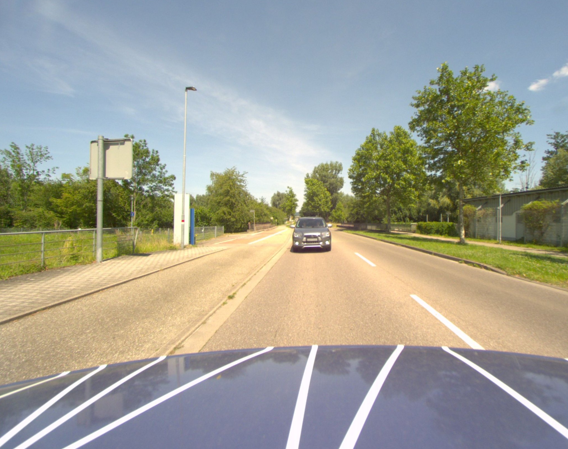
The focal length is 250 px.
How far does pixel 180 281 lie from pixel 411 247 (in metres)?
11.7

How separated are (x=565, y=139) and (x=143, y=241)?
57.1 meters

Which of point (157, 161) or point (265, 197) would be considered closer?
point (157, 161)

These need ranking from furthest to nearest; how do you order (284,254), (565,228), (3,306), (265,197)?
1. (265,197)
2. (565,228)
3. (284,254)
4. (3,306)

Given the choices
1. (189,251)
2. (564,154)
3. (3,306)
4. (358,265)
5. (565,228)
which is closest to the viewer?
(3,306)

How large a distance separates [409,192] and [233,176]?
22511mm

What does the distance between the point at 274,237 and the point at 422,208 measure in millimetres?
41091

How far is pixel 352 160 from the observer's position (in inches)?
1211

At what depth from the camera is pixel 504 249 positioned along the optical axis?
53.7ft

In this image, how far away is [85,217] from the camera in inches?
1560

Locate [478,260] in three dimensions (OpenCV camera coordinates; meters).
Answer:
(7.80, 1.43, 9.25)

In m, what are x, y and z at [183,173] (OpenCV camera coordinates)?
(-4.94, -2.59, 13.45)

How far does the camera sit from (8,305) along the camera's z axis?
516cm

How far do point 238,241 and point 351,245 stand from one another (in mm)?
9158

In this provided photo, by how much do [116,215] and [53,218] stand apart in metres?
10.7

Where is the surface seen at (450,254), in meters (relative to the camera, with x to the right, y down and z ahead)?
(7.62, 1.36, 10.75)

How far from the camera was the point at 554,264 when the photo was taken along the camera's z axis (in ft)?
29.8

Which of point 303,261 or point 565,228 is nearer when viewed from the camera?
point 303,261

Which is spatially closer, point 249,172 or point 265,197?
point 249,172

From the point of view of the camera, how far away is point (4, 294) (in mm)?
5825

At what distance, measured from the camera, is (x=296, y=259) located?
10210 mm

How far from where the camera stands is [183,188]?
13.5 m

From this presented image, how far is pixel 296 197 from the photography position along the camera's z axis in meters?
72.0
